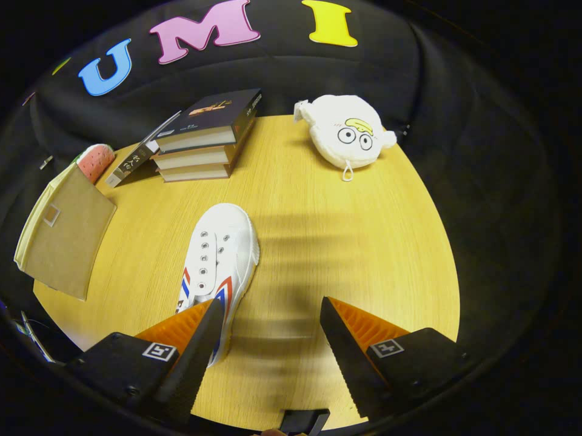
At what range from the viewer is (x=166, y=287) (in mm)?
233

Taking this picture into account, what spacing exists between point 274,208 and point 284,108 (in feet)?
1.860

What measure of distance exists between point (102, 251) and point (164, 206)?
0.641ft

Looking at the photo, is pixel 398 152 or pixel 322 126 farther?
pixel 398 152

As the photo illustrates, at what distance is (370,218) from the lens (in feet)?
0.935

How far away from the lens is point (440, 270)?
220 mm

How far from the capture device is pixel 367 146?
305 millimetres

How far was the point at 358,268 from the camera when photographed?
0.239 m

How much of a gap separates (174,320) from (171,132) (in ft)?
1.148

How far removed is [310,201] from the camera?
31.3cm

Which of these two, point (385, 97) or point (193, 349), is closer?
point (193, 349)

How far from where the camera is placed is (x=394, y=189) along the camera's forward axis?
318mm

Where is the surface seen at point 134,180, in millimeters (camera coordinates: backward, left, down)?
(-411, 422, -124)

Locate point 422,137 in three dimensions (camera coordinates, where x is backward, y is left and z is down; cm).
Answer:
(-64.6, -57.0, -39.9)

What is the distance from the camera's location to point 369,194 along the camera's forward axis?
1.033 feet

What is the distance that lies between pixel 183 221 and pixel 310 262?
0.227 meters

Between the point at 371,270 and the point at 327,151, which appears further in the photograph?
the point at 327,151

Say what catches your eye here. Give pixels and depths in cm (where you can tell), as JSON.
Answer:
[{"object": "white plush pouch", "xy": [346, 138], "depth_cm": 30.2}, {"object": "white shoe", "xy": [219, 260], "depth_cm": 20.9}, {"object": "wooden table", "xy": [340, 243], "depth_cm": 26.4}, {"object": "flat brown box", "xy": [64, 233]}]
